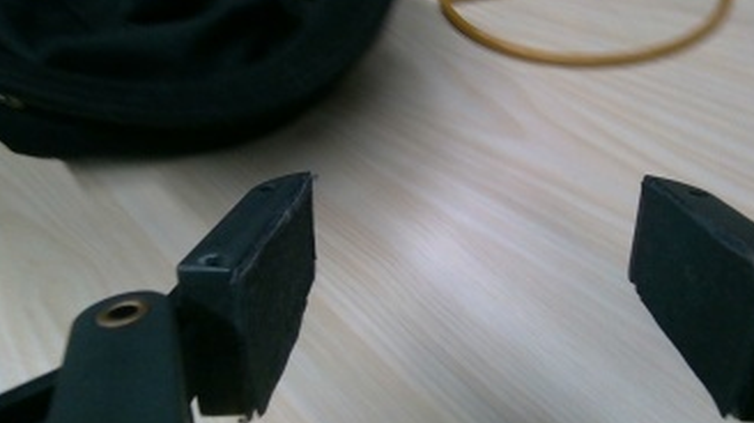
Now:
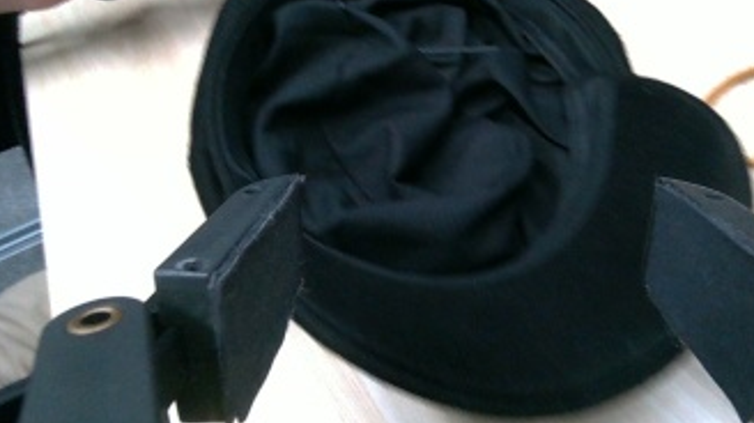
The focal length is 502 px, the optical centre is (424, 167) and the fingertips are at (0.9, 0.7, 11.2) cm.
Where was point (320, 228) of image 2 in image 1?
[39, 56]
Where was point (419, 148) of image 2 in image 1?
[160, 4]
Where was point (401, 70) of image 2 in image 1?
out of view
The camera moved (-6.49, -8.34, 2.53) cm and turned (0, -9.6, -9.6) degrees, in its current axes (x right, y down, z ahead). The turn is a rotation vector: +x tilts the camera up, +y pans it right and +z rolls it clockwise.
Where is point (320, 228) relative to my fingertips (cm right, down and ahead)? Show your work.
In image 1: (39, 56)
Lens distortion: small
Corrected for the turn = (39, 56) rotated by (0, 9.6, 9.6) degrees = (179, 17)
Parallax in y = 17 - 228 = -211 px
Pixels from centre = 17 - 167 = -150 px
Depth = (focal length · move down - pixels from centre · move ahead) / parallax = (502 · (-8.34) - (-150) · 2.53) / (-211) = (-4186.68 - (-379.5)) / (-211) = -3807.18 / (-211) = 18.0 cm
Right of the camera = (x - centre x) · depth / focal length = (320 - 424) · 18.0 / 502 = -3.7 cm
Down from the camera = (y - centre y) · depth / focal length = (228 - 167) · 18.0 / 502 = 2.2 cm
Offset = (right, down, depth) - fingertips = (-3.7, 2.2, 18.0) - (0.9, 0.7, 11.2) = (-4.6, 1.5, 6.8) cm
Between the fingers? no
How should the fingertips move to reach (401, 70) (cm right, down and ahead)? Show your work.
In image 1: out of view, so can't triangulate
Depth ≈ 22.2 cm
Right of the camera = (x - centre x) · depth / focal length = (401 - 424) · 22.2 / 502 = -1.0 cm
Down from the camera = (y - centre y) · depth / focal length = (70 - 167) · 22.2 / 502 = -4.3 cm
Offset = (right, down, depth) - fingertips = (-1.0, -4.3, 22.2) - (0.9, 0.7, 11.2) = (-1.9, -5.0, 11.0) cm
Between the fingers? no
